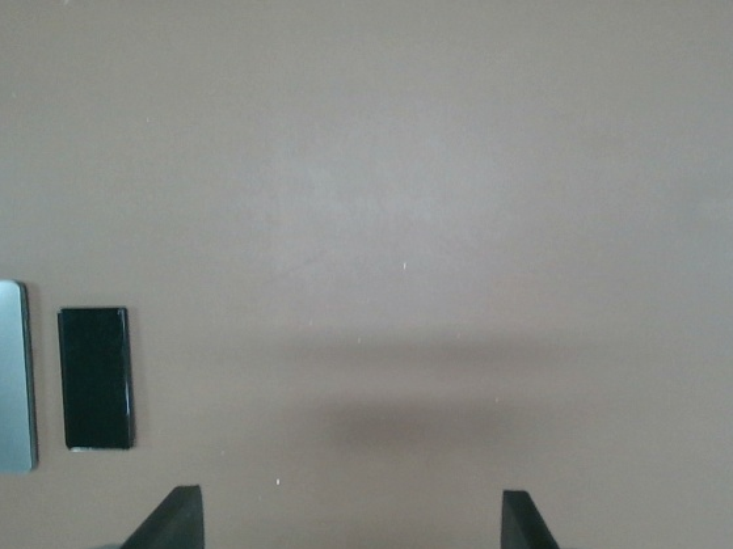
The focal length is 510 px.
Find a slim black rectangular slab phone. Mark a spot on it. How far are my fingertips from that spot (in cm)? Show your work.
Where the fingertips would meet: pixel (358, 501), depth ~ 16.4 cm
Slim black rectangular slab phone: pixel (92, 333), depth ~ 54.0 cm
Ahead = object depth - fingertip depth = 54.0 - 16.4 = 37.6 cm
Right of the fingertips ~ -31.0 cm
Down from the fingertips ~ -4.2 cm
Straight-line distance = sqrt(ahead**2 + right**2 + down**2) = sqrt(37.6**2 + (-31.0)**2 + (-4.2)**2) = 48.9 cm
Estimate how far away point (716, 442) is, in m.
0.551
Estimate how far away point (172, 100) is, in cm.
51.8
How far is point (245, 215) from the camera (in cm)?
53.0
